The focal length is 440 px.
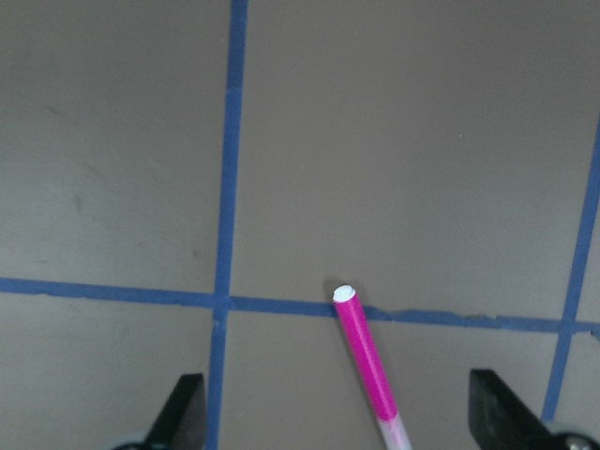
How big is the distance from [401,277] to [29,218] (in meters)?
0.242

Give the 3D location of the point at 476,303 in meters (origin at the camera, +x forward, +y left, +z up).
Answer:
(0.294, -0.118, -0.053)

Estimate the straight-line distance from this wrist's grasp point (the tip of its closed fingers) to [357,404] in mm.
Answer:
161

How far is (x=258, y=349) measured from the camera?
295 millimetres

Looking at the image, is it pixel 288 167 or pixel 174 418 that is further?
pixel 288 167

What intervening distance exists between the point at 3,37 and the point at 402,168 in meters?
0.253

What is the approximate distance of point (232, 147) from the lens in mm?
271

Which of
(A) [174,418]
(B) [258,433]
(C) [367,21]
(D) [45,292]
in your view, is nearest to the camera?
(A) [174,418]

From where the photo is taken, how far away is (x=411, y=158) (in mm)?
275

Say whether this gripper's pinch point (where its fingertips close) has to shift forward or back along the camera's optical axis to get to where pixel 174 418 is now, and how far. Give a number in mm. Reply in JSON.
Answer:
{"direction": "back", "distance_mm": 43}

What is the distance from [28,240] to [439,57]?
281mm

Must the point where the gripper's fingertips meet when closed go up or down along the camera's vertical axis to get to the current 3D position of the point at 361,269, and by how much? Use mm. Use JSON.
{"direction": "up", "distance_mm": 28}

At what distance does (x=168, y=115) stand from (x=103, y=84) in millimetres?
42

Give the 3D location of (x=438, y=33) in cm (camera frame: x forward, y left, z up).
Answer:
(26.2, -8.2, 11.6)

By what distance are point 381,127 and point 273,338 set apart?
0.155 metres

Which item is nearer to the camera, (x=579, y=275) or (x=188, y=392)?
(x=188, y=392)

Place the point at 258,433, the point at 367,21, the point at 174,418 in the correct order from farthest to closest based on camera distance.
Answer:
the point at 258,433
the point at 367,21
the point at 174,418

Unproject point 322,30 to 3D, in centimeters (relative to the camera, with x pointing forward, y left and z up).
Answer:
(26.0, -1.2, 11.6)

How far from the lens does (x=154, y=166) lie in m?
0.271

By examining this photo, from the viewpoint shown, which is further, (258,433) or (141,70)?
(258,433)

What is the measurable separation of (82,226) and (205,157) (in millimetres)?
91

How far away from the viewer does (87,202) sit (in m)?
0.274

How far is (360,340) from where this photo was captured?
0.920 feet

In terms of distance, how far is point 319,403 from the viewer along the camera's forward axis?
303 mm

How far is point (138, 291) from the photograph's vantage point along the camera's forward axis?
0.285m

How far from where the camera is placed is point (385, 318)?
0.963 ft

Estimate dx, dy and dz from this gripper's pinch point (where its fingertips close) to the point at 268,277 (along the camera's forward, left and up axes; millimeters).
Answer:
(126, 34, 23)
